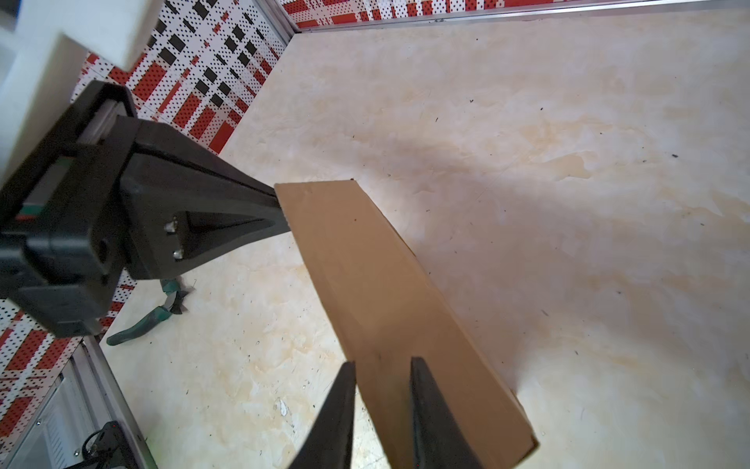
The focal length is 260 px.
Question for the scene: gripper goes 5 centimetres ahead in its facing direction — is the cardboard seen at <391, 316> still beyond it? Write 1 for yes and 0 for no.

0

